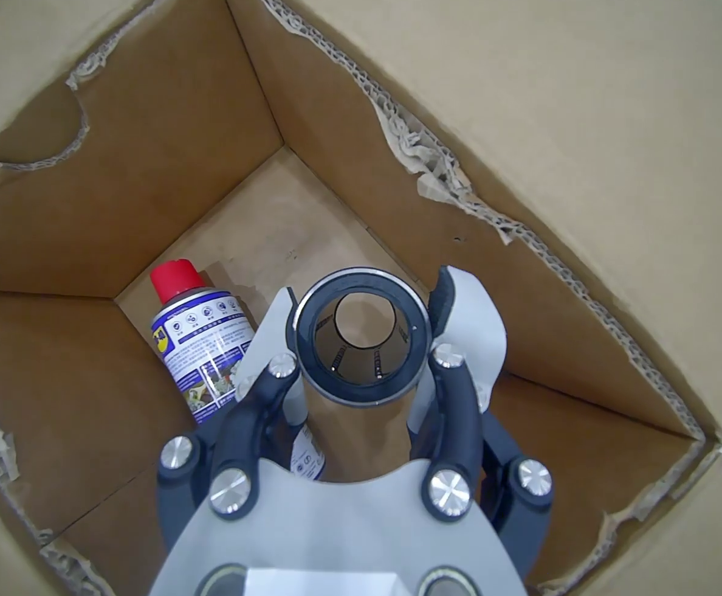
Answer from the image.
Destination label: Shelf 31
Can you see whether the bearing at pixel (x=362, y=395) or the box at pixel (x=154, y=135) is farther from the camera?
=> box
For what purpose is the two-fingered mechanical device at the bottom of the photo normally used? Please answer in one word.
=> Gripping
Determine whether the point at (x=342, y=181) is positioned farther from the camera than the point at (x=581, y=505).
=> Yes
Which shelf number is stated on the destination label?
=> The destination label states shelf number 31.
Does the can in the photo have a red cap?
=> Yes, it does.
How far from the camera would you say the point at (x=190, y=221) is? [cm] Just the number.
=> 25.5
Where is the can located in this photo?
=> The can is lying on the bottom of an open cardboard box.
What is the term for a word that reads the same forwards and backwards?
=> A palindrome.
